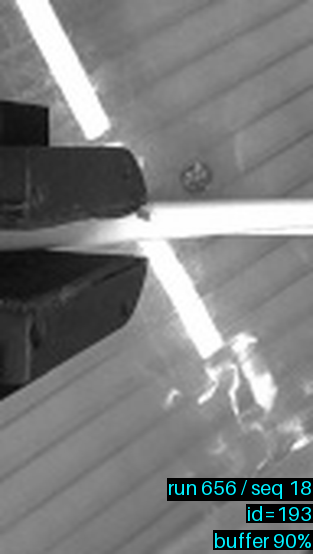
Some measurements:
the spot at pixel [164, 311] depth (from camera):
174mm
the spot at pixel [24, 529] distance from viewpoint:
170mm
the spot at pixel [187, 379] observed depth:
179mm
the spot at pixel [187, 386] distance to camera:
179mm
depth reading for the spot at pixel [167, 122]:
169mm
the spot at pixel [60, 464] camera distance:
171mm
